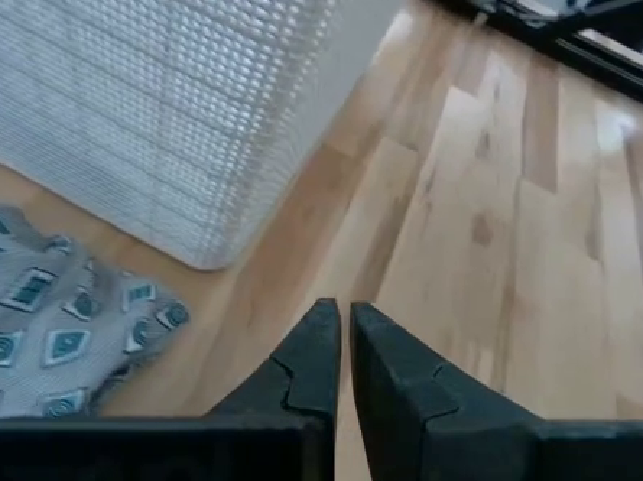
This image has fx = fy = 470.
Is the closest approach of the TCP's axis to the white basket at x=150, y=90 within 4 centimeters? (yes/no) Answer: no
How far must the end effector move forward until its tips are level with the white basket? (Unit: cm) Number only. Answer: 10.5
